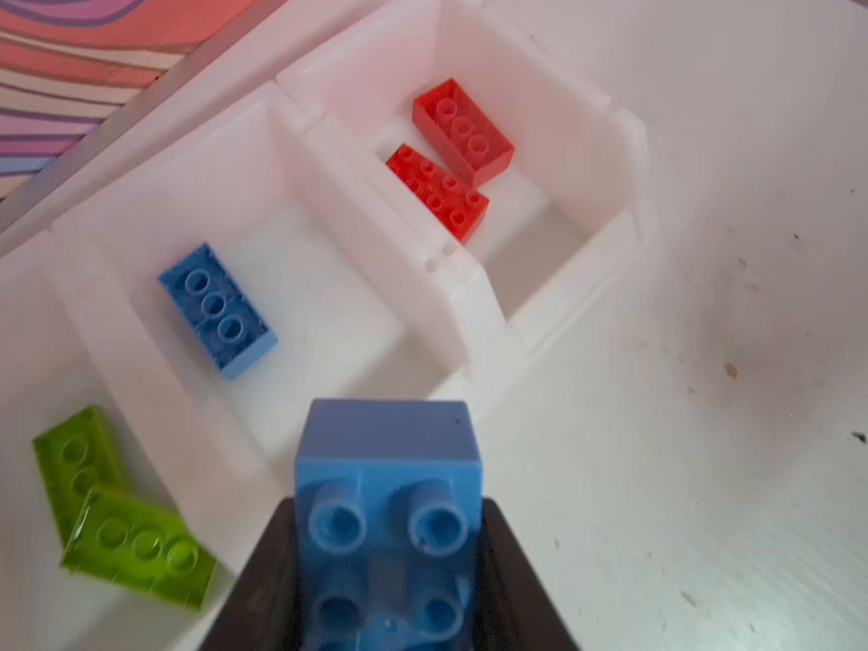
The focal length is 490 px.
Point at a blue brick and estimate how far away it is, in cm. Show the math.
Pixel: (387, 472)
Edges: (299, 548), (476, 548)
Size in pixels = 476 - 299 = 177 px
Actual size ~ 2.8 cm
Depth = focal length * actual size / size in pixels = 490 * 2.8 / 177 = 7.8 cm
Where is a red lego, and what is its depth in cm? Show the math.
Pixel: (455, 202)
Edges: (390, 157), (477, 223)
Size in pixels = sqrt((477 - 390)**2 + (223 - 157)**2) = 109 px
Actual size ~ 6.5 cm
Depth = focal length * actual size / size in pixels = 490 * 6.5 / 109 = 29.2 cm
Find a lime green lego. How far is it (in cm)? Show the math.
Pixel: (129, 545)
Edges: (76, 524), (214, 568)
Size in pixels = sqrt((214 - 76)**2 + (568 - 524)**2) = 145 px
Actual size ~ 6.4 cm
Depth = focal length * actual size / size in pixels = 490 * 6.4 / 145 = 21.6 cm
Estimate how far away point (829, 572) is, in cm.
23.1
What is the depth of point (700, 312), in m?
0.282
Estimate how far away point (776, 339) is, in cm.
27.6
